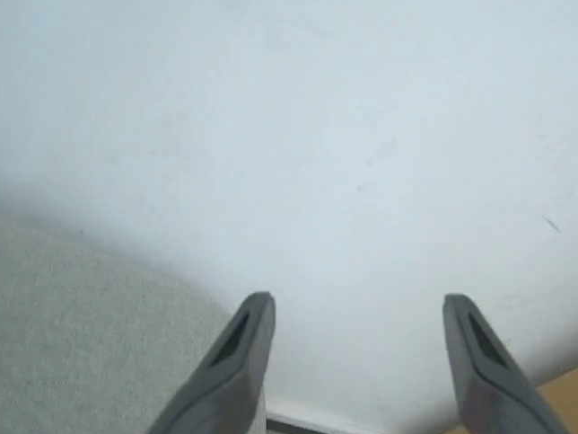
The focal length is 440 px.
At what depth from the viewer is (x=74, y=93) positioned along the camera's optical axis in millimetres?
364

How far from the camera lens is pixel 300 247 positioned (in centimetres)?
45.4

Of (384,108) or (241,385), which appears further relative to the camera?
(384,108)

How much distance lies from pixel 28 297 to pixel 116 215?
12.8cm

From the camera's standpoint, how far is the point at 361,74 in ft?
1.103

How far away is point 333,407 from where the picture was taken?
0.667 m

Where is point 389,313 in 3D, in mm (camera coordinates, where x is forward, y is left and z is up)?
(515, -120, -116)

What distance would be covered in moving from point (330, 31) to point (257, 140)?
0.351ft

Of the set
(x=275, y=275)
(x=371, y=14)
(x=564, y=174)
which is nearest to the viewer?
(x=371, y=14)

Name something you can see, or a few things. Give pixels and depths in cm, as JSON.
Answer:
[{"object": "white wall", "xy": [328, 105], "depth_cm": 35.5}]

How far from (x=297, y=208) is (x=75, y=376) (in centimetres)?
21.9

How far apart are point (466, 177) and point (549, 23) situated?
0.453 ft

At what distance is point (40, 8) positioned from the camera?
0.326m

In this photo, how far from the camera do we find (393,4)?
30.4 centimetres

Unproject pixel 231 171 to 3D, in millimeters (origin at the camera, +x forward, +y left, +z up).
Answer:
(400, 49, 39)

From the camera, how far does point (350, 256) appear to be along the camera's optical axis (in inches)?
18.05

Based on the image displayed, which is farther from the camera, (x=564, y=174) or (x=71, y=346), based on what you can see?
(x=564, y=174)

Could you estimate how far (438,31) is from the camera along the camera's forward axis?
312mm
